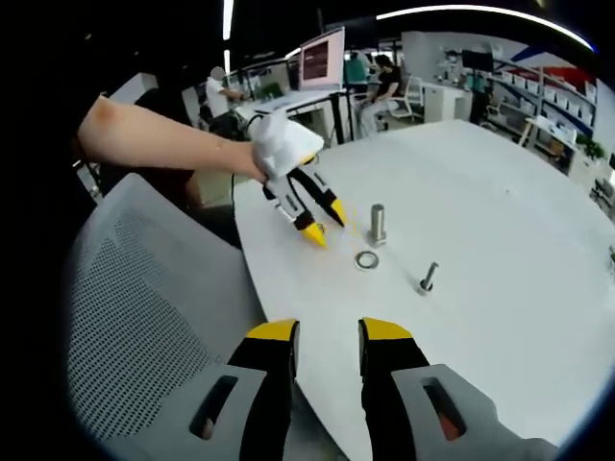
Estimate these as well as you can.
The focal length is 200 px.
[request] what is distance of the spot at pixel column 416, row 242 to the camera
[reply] roughly 12.0 in
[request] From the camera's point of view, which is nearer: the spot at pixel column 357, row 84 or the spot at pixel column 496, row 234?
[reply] the spot at pixel column 496, row 234
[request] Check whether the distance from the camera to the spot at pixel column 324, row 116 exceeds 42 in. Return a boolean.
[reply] true
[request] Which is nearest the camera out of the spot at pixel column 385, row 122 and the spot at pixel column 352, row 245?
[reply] the spot at pixel column 352, row 245
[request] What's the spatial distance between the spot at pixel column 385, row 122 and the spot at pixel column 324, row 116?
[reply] roughly 32.7 in
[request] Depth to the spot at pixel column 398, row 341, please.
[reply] roughly 3.1 in
